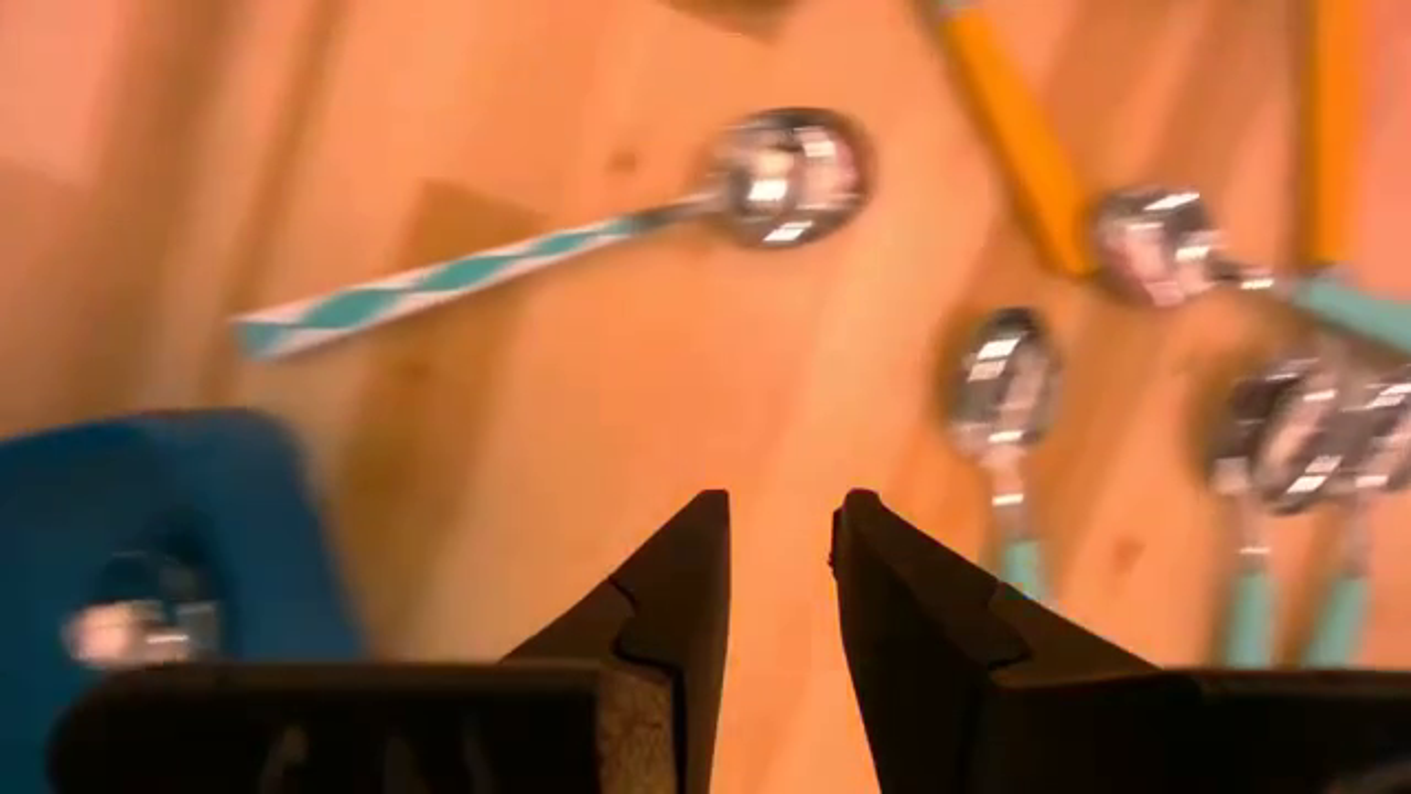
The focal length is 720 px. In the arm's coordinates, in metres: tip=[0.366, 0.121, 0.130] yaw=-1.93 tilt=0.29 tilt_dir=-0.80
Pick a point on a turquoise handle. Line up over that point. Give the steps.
Turquoise handle: pixel (1345, 631)
Where the gripper would land: (693, 417)
Error right in the picture ~ 0.265 m
Error up in the picture ~ -0.092 m
Picture right, in the arm's axes = (cos(yaw), sin(yaw)) = (cos(-1.93), sin(-1.93)) = (-0.352, -0.936)
Picture up, in the arm's axes = (-sin(yaw), cos(yaw)) = (0.936, -0.352)
Move = error right * picture right + error up * picture up = 0.265 * (-0.352, -0.936) + (-0.092) * (0.936, -0.352) = (-0.179, -0.216) m
Goal = tip + move = (0.366, 0.121) + (-0.179, -0.216) = (0.187, -0.095) m
Length of the move = sqrt((-0.179)**2 + (-0.216)**2) = 0.281 m
Lined up before moving (within 0.02 m)? 0.281 >= 0.02, so no
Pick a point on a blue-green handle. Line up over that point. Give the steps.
Blue-green handle: pixel (1370, 316)
Where the gripper would land: (693, 417)
Error right in the picture ~ 0.247 m
Error up in the picture ~ 0.035 m
Picture right, in the arm's axes = (cos(yaw), sin(yaw)) = (cos(-1.93), sin(-1.93)) = (-0.352, -0.936)
Picture up, in the arm's axes = (-sin(yaw), cos(yaw)) = (0.936, -0.352)
Move = error right * picture right + error up * picture up = 0.247 * (-0.352, -0.936) + 0.035 * (0.936, -0.352) = (-0.054, -0.244) m
Goal = tip + move = (0.366, 0.121) + (-0.054, -0.244) = (0.312, -0.123) m
Length of the move = sqrt((-0.054)**2 + (-0.244)**2) = 0.250 m
Lined up before moving (within 0.02 m)? 0.250 >= 0.02, so no
